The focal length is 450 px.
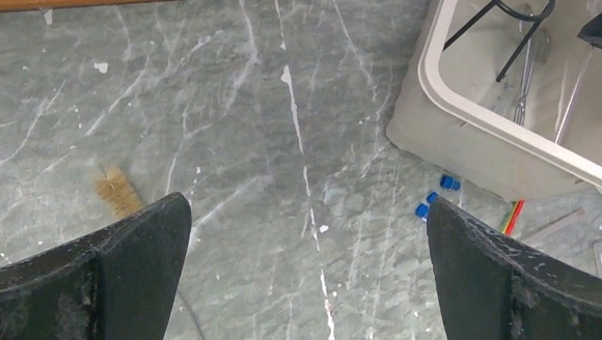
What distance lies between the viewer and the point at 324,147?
45.5 centimetres

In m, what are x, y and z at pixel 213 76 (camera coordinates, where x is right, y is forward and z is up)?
(-0.088, 0.453, 0.095)

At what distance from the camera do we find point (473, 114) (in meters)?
0.33

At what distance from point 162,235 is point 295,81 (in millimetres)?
364

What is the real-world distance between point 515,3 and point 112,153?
19.61 inches

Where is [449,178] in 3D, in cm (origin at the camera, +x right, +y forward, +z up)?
(15.7, 46.4, -0.9)

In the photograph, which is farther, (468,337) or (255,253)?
(255,253)

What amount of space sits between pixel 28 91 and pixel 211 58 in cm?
16.6

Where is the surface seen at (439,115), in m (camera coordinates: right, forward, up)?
(0.115, 0.365, 0.045)

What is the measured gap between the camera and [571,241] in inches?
19.14

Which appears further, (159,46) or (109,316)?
(159,46)

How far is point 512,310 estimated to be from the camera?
3.16 inches

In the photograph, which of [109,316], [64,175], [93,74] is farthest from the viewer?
[93,74]

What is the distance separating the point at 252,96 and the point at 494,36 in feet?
1.07

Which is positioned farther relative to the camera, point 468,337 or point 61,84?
point 61,84

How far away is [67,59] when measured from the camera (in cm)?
42.5

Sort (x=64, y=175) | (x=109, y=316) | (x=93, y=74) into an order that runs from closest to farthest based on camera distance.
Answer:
(x=109, y=316), (x=64, y=175), (x=93, y=74)

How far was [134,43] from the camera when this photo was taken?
17.51 inches

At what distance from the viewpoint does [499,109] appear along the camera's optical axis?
20.36 inches

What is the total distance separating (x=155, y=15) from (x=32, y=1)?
0.11 metres

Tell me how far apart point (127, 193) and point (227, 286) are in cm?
11.6

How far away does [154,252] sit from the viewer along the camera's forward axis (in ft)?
0.39

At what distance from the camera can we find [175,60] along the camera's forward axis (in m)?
0.45
